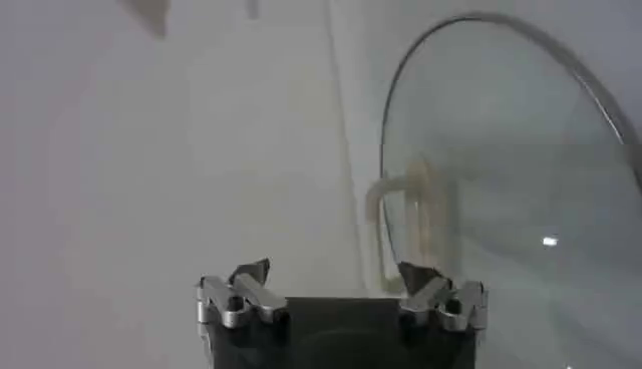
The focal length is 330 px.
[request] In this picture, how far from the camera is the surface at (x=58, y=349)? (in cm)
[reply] 52.8
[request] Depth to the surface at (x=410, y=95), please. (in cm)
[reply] 30.6
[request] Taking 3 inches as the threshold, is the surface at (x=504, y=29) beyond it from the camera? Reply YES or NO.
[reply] YES
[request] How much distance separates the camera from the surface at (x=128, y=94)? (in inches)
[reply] 19.2
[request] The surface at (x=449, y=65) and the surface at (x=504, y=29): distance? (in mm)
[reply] 56
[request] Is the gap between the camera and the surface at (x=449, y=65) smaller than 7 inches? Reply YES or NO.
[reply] NO
